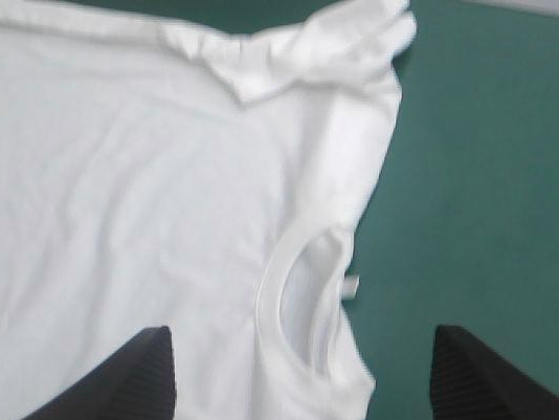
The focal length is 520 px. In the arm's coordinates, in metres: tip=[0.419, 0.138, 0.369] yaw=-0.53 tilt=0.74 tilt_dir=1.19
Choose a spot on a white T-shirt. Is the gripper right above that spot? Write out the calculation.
White T-shirt: pixel (164, 172)
Going straight down, the gripper lands at: (343, 405)
Error right in the image: about -0.156 m
Error up in the image: about 0.196 m
Image right, in the arm's axes = (cos(yaw), sin(yaw)) = (cos(-0.53), sin(-0.53)) = (0.863, -0.506)
Image up, in the arm's axes = (-sin(yaw), cos(yaw)) = (0.506, 0.863)
Move = error right * image right + error up * image up = -0.156 * (0.863, -0.506) + 0.196 * (0.506, 0.863) = (-0.035, 0.248) m
New position = tip + move = (0.419, 0.138) + (-0.035, 0.248) = (0.384, 0.386) m
Length of the move = sqrt((-0.035)^2 + 0.248^2) = 0.250 m
Lined up (within 0.02 m)? 0.250 >= 0.02, so no
